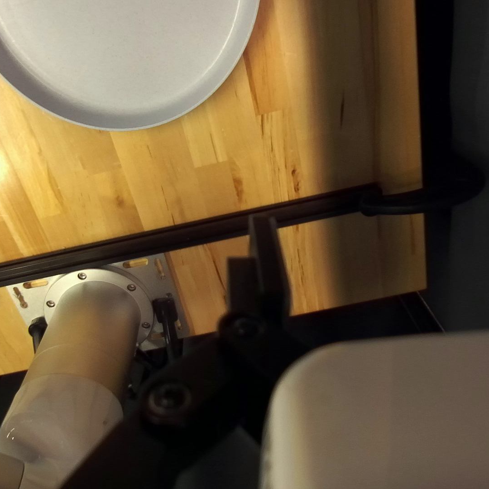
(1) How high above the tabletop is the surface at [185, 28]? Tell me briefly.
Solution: Its height is 0.0 inches.
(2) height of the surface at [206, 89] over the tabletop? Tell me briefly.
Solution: It's 0.7 inches up.
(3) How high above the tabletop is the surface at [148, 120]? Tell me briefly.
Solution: It's 0.7 inches up.
